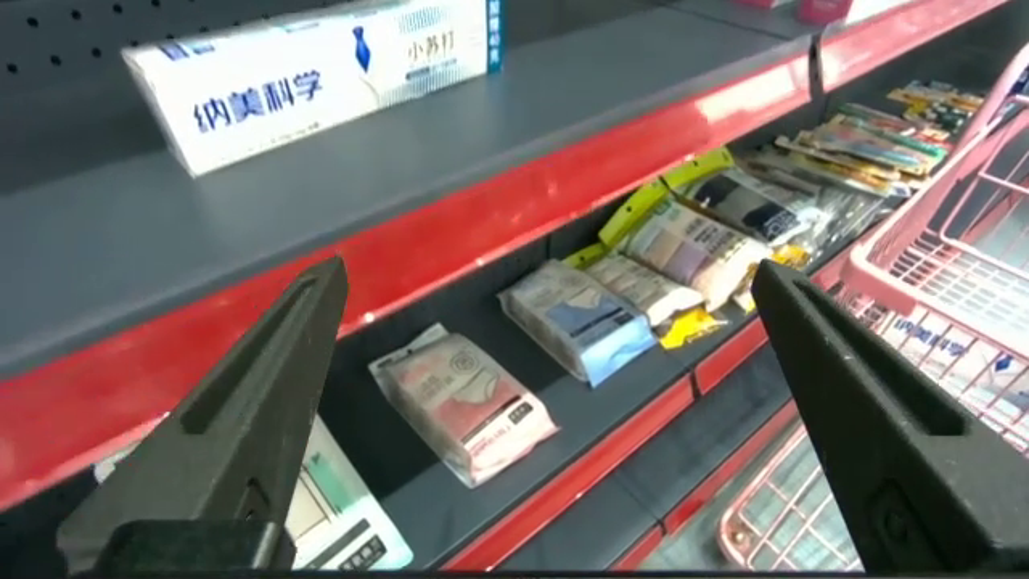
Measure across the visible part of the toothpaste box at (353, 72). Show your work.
Real size ≈ 20.2 cm
Endpoints: (154, 114), (502, 42)
Size in pixels = √((502 − 154)² + (114 − 42)²) = 355 px
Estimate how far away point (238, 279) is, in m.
0.202
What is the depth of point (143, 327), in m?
0.188
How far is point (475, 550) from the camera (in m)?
0.536
